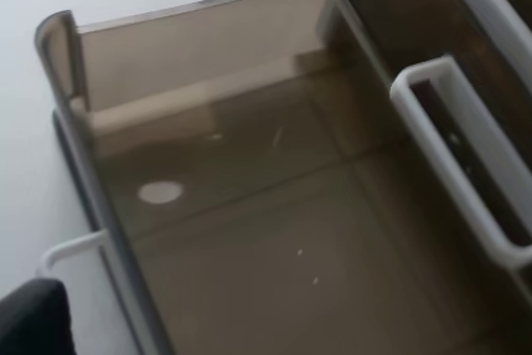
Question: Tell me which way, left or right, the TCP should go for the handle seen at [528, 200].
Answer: Right.

